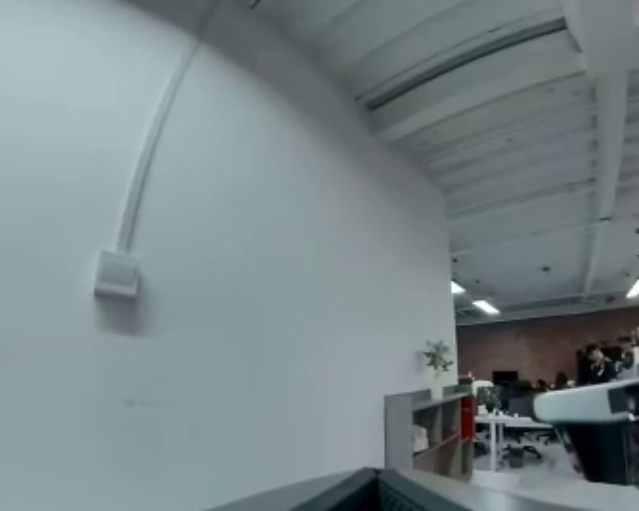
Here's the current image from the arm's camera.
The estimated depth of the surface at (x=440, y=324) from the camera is 172.5 centimeters.
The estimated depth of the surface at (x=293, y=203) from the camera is 104.2 centimeters.
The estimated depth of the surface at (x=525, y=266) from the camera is 339.5 centimeters.
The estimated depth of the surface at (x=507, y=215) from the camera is 243.6 centimeters.
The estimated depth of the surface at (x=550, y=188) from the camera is 200.6 centimeters.
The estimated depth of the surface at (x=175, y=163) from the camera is 76.2 centimeters.
